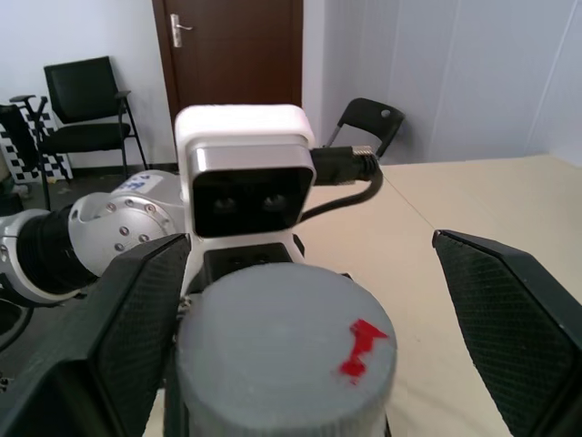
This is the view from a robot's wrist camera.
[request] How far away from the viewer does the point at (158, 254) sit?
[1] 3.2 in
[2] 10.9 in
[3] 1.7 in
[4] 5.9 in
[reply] [1]
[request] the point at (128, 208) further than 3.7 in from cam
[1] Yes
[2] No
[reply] [1]
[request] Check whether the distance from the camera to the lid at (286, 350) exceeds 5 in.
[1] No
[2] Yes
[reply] [1]
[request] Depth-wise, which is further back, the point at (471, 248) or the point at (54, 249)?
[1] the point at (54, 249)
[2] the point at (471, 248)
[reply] [1]
